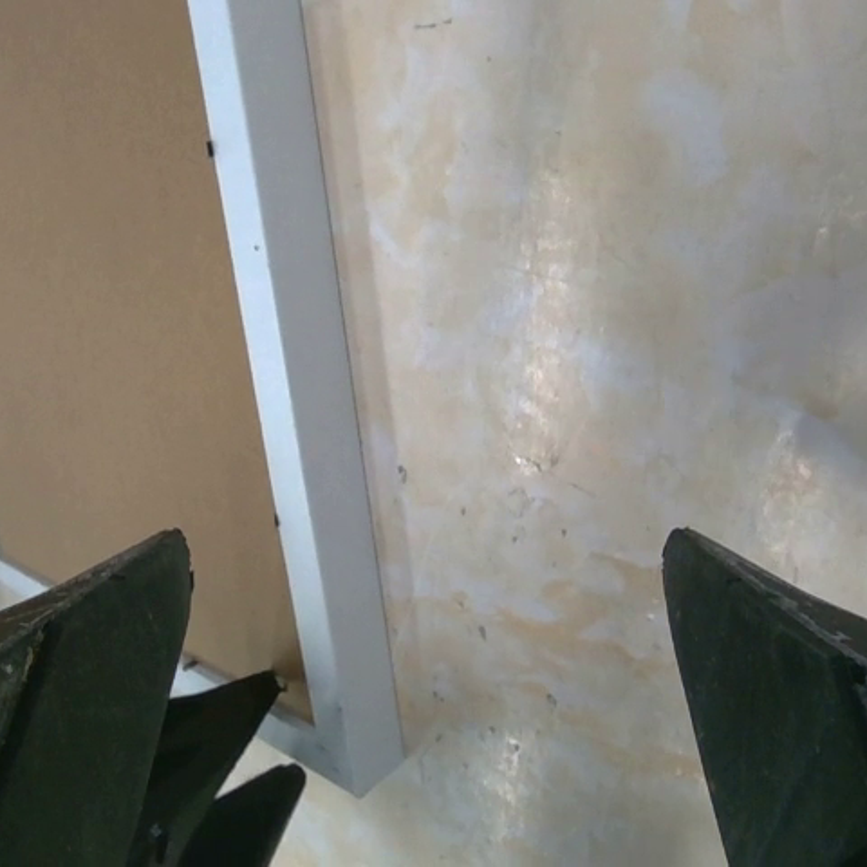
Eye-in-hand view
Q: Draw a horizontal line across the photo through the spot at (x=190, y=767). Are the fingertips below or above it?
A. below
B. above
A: B
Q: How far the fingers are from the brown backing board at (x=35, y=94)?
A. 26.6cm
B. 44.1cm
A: A
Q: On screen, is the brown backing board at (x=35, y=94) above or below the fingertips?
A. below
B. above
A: B
